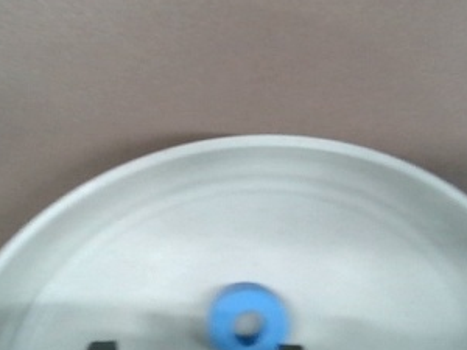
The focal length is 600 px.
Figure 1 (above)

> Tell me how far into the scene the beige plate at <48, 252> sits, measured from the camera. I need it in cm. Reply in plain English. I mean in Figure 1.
Looks like 17.6 cm.
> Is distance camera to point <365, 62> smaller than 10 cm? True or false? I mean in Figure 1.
False.
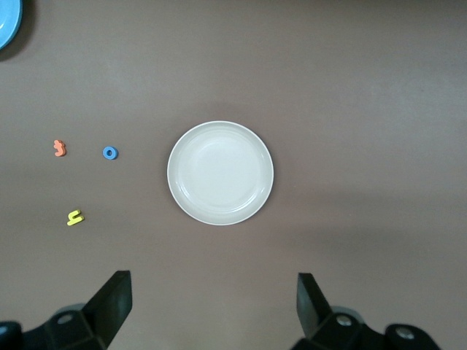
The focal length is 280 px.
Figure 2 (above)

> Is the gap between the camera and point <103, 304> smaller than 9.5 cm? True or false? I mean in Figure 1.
False.
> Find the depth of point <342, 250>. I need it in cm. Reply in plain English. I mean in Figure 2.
Around 57.0 cm.
